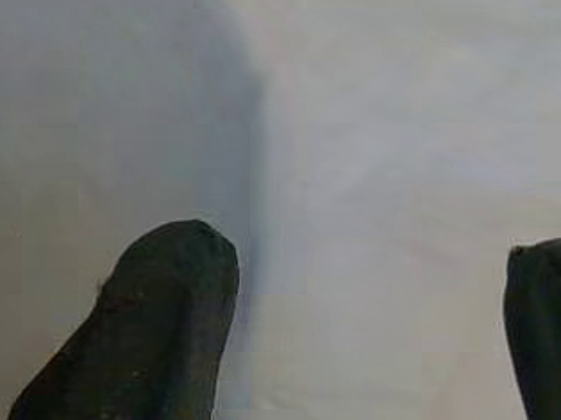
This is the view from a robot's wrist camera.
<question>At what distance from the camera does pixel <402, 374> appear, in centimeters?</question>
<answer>29.8 centimeters</answer>
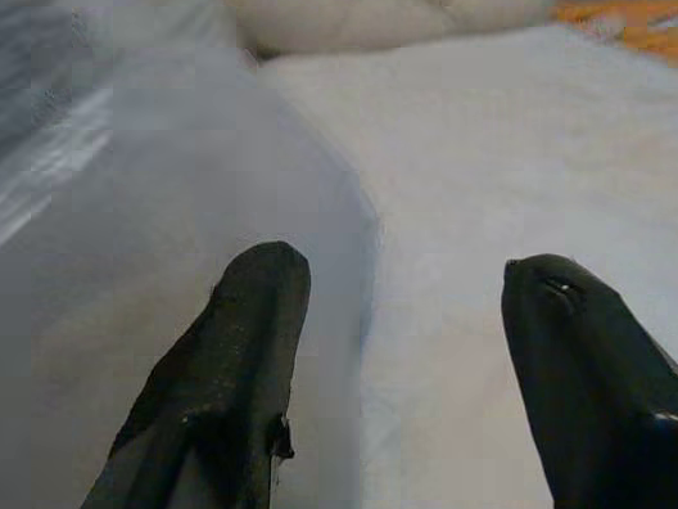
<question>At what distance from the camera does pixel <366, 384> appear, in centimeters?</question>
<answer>37.7 centimeters</answer>
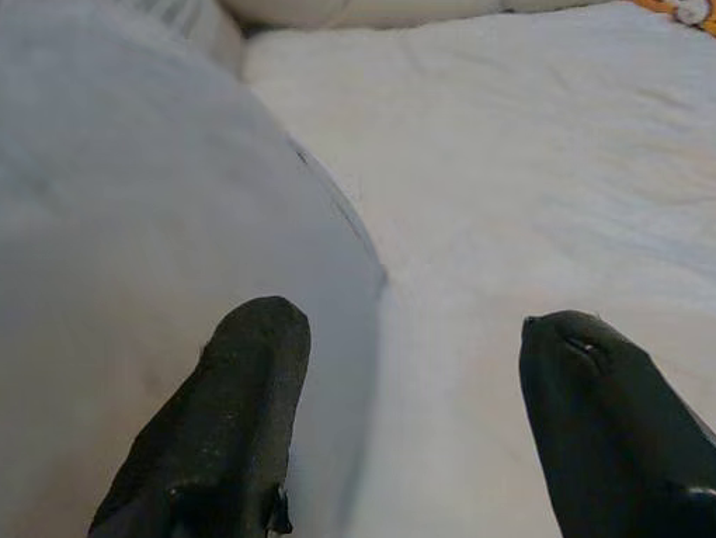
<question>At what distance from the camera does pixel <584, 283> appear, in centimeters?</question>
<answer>42.3 centimeters</answer>
